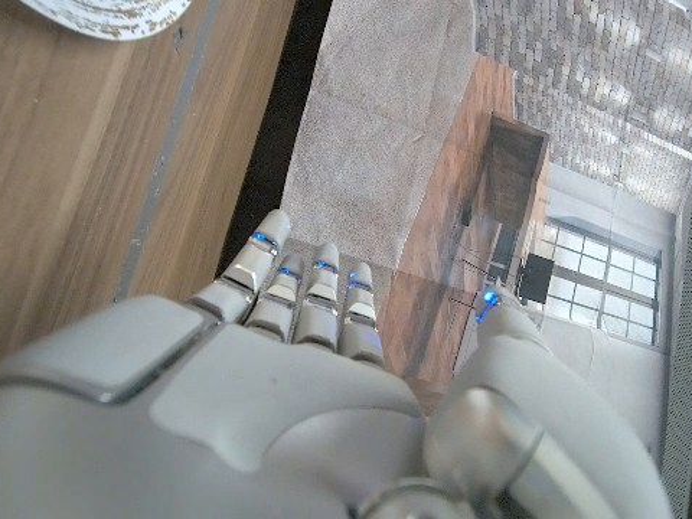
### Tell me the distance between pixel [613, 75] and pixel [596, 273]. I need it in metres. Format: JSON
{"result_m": 0.365}

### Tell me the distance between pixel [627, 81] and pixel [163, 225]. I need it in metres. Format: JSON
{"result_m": 0.838}

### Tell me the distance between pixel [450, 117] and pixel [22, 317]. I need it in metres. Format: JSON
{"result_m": 0.561}

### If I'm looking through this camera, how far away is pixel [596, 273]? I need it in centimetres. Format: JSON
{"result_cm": 55.9}

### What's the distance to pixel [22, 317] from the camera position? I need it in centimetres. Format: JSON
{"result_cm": 18.3}

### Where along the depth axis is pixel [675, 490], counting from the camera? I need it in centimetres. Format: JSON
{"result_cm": 95.5}

